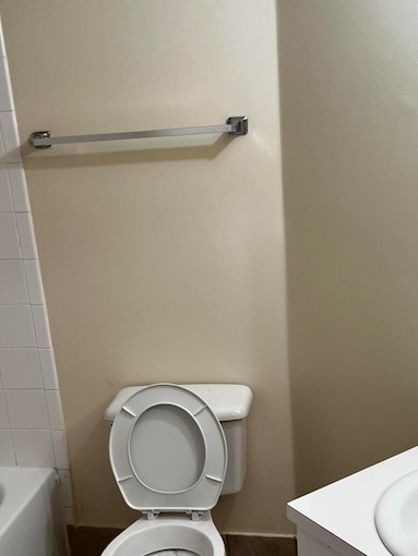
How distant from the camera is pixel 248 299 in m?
2.08

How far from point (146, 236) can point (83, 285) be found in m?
0.28

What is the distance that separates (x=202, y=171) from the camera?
6.64 feet

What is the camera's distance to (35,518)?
2.16 m

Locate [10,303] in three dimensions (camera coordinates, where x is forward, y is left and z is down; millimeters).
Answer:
(2216, 689, 91)

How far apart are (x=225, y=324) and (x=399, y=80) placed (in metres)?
0.89

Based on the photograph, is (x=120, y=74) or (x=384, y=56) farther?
(x=120, y=74)

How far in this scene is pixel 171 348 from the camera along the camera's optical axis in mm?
2160

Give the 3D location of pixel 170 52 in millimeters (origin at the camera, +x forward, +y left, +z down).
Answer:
(1972, 114, -667)

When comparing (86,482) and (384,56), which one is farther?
(86,482)

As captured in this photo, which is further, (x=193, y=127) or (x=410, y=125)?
(x=193, y=127)

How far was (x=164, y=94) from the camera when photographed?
2.00 meters

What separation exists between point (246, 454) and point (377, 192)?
97 cm

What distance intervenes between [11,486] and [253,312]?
1.06 metres

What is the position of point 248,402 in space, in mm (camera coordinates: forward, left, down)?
(2022, -126, 400)

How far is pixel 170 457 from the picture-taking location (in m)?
1.97

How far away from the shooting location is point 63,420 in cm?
229

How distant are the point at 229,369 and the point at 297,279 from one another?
1.26 feet

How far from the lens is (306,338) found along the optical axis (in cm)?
203

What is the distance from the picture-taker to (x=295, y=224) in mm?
1985

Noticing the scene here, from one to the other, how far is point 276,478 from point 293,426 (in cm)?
20
